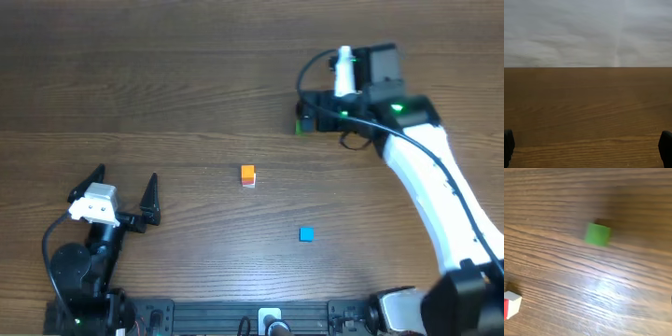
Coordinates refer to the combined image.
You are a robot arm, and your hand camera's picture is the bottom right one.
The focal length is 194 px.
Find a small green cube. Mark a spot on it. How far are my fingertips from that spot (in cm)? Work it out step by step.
Where the fingertips would meet: at (575, 291), depth ≈ 9.9 cm
Small green cube: at (598, 234), depth ≈ 24.5 cm
Forward = object depth - fingertip depth = 24.5 - 9.9 = 14.6 cm
Right of the fingertips ≈ 2.9 cm
Down from the fingertips ≈ -2.8 cm
Total distance = √(forward² + right² + down²) = √(14.6² + 2.9² + (-2.8)²) = 15.1 cm
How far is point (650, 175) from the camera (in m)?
0.254
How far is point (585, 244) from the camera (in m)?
0.272
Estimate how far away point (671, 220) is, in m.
0.245
